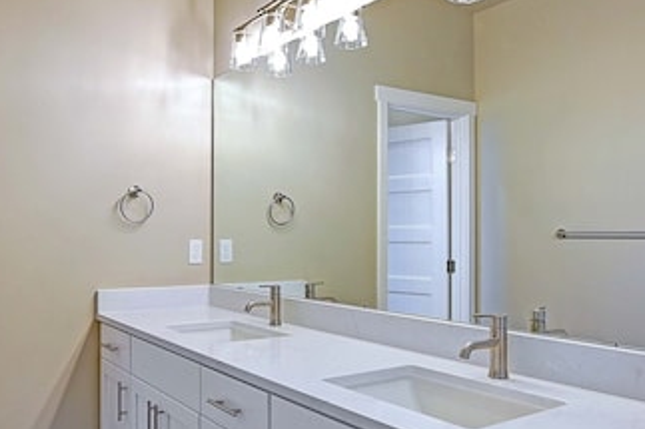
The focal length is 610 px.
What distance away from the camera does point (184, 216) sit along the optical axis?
281 centimetres

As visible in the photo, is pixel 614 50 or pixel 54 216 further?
pixel 54 216

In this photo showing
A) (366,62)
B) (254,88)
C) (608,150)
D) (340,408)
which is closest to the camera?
(340,408)

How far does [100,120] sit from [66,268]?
0.66 m

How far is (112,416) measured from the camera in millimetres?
2399

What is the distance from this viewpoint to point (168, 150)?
2777 mm

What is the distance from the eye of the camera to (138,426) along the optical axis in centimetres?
215

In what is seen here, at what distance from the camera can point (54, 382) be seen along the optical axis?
2.44m

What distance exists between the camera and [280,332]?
7.12 feet

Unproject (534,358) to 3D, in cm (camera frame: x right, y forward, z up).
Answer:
(51, 154, -35)

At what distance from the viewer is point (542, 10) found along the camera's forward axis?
1.65 m

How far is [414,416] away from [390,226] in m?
0.95

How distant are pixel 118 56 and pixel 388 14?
1268 millimetres

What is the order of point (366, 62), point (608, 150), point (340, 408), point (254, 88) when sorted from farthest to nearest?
point (254, 88) → point (366, 62) → point (608, 150) → point (340, 408)

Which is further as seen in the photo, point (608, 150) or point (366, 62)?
point (366, 62)

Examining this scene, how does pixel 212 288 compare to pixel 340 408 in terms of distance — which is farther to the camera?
pixel 212 288

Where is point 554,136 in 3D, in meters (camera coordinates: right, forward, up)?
(0.58, 1.62, 0.20)

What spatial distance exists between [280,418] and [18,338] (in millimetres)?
1474

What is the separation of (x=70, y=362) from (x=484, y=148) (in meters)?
1.87

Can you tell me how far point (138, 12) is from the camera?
8.90 feet

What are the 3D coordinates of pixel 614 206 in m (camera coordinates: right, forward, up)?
(0.67, 1.49, 0.02)

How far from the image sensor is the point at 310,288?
2.34m

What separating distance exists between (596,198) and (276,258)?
1.35 metres
